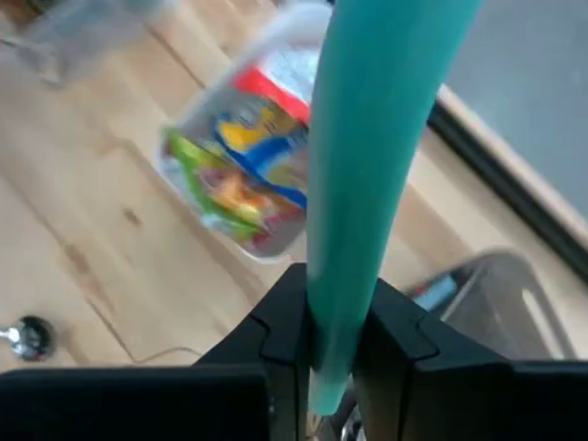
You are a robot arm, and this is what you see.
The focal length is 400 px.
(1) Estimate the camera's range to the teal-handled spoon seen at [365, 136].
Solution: 2.2in or so.
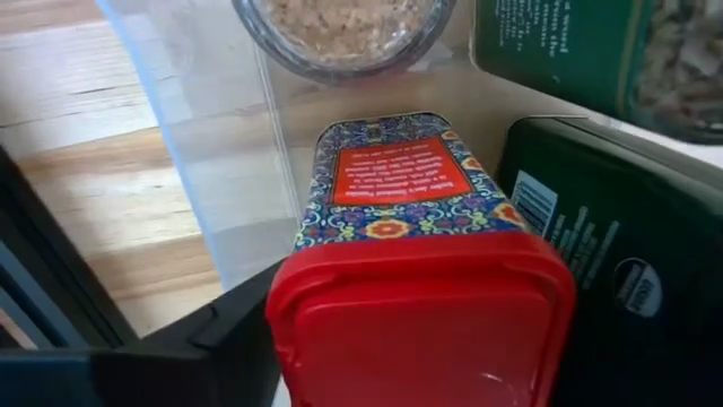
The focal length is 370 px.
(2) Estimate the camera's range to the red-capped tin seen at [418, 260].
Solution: 2.2in or so.
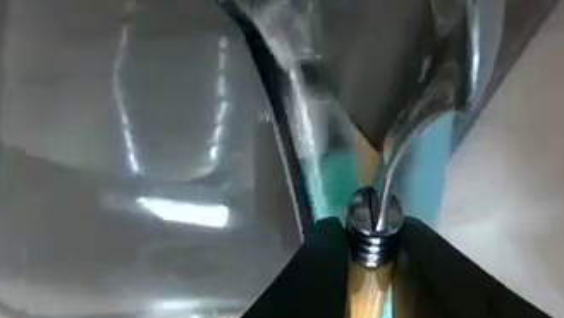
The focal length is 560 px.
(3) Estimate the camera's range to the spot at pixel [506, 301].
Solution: 2.7in or so.
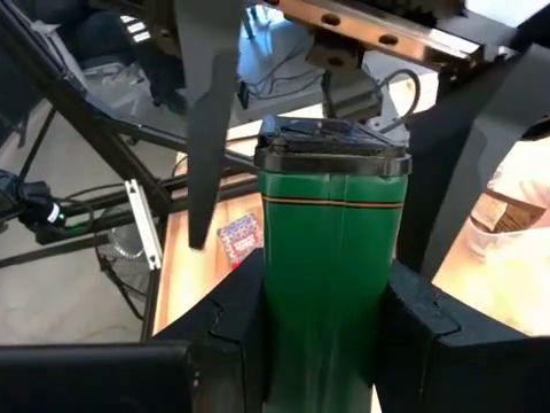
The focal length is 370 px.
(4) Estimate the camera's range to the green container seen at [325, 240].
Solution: 2.9in or so.
